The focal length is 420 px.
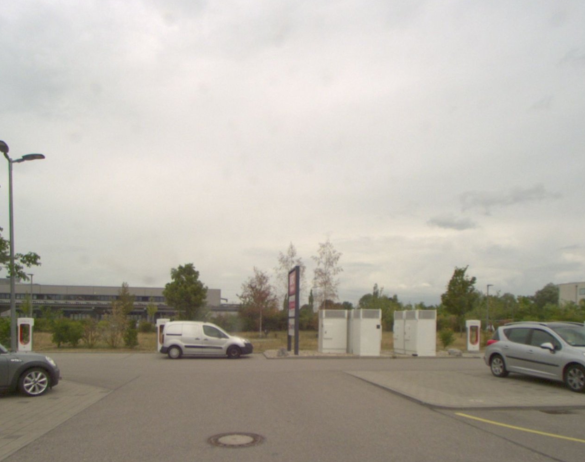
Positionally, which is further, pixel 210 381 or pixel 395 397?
pixel 210 381

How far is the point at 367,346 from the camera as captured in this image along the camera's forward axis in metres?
19.9

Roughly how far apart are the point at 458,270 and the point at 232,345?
21773 millimetres

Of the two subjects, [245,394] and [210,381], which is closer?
[245,394]

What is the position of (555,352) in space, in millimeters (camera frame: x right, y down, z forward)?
(6006, 2809, 9842)

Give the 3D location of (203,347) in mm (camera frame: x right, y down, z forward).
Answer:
(-4112, 5313, 18497)

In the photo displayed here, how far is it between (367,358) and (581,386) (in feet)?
37.1

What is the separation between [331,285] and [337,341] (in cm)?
1894

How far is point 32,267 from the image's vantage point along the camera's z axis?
11.0 m

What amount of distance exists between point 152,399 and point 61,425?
225 cm

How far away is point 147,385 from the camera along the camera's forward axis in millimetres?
10172

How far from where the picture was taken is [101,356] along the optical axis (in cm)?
1963

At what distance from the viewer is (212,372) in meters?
13.1

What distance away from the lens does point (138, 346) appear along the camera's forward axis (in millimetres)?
22857

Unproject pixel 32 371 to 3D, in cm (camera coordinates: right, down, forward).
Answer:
(-536, 281, 786)

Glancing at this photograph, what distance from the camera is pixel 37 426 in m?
6.10

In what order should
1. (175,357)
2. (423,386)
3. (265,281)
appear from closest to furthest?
(423,386)
(175,357)
(265,281)

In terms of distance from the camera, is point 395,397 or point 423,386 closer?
point 395,397

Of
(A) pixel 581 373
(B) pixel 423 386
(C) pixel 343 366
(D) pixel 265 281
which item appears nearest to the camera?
(A) pixel 581 373

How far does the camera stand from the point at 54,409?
7299mm

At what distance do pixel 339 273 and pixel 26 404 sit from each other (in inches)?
1359

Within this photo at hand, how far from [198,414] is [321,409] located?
90.7 inches

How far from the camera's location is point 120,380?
11.1 m
